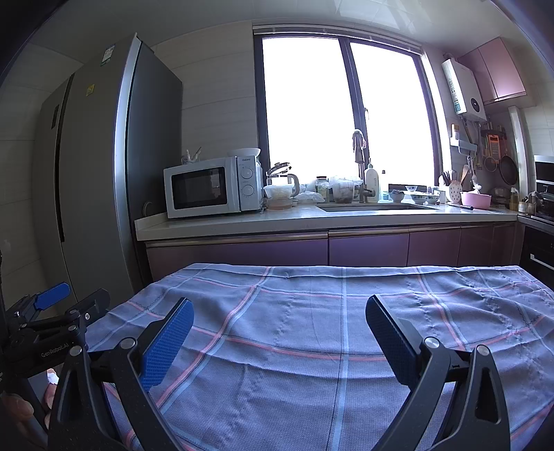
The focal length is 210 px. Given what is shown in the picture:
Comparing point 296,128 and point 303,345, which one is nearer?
point 303,345

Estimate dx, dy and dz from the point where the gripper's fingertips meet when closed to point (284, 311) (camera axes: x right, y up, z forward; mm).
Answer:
(8, -75, 199)

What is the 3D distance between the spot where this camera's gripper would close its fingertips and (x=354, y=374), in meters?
0.145

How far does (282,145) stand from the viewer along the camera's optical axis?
1.294 metres

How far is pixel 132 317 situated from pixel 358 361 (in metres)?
0.359

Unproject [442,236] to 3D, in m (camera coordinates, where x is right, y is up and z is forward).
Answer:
(0.707, 0.020, 0.720)

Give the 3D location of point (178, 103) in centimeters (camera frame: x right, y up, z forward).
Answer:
(-64.1, 87.6, 104.1)

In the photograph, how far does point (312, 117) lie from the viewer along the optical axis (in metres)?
1.246

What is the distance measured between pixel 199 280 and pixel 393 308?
388mm

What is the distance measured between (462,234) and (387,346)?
3.386ft

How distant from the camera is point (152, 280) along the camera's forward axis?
2.628 feet

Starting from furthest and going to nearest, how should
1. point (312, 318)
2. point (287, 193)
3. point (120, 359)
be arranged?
point (287, 193)
point (312, 318)
point (120, 359)

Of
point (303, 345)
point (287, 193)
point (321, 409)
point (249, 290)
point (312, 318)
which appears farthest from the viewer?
point (287, 193)

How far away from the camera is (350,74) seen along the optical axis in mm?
1141

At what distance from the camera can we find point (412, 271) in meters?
0.385

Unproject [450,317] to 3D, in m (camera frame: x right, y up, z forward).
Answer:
(0.264, -0.116, 0.231)

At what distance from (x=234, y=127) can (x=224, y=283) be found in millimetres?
1081

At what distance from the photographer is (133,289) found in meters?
0.695

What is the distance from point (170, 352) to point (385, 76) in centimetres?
192.2

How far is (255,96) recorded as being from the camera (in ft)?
3.641

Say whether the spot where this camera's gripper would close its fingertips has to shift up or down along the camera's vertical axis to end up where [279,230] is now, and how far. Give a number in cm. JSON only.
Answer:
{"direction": "up", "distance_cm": 7.2}

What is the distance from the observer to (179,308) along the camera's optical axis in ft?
0.312

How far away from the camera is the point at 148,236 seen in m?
0.730

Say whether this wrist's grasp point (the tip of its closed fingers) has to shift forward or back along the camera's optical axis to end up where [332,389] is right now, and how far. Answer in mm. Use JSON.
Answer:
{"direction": "forward", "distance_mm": 42}

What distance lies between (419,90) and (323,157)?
1.138 m

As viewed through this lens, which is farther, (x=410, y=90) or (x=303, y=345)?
(x=410, y=90)

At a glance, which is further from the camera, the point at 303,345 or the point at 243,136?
the point at 243,136
